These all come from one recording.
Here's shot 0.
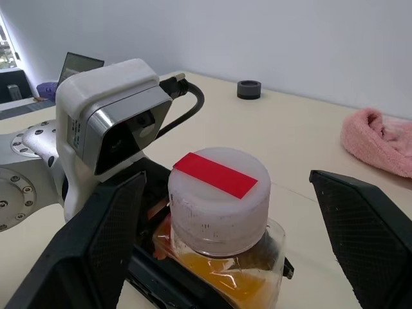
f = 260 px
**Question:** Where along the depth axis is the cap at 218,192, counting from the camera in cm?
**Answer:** Approximately 9.3 centimeters

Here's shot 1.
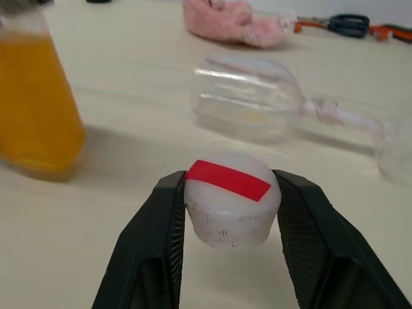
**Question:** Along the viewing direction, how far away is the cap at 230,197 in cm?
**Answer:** Approximately 8.1 centimeters

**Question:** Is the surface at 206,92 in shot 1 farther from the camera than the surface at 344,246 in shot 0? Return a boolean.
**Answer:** True

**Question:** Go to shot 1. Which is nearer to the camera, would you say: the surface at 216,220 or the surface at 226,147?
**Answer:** The surface at 216,220

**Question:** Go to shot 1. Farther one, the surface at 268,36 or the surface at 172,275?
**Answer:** The surface at 268,36

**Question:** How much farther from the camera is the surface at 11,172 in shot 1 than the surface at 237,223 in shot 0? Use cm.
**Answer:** 10.3 centimeters

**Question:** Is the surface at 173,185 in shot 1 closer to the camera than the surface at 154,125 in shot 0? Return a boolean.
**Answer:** True

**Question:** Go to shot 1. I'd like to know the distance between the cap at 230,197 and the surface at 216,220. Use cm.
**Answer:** Approximately 0.8 centimeters

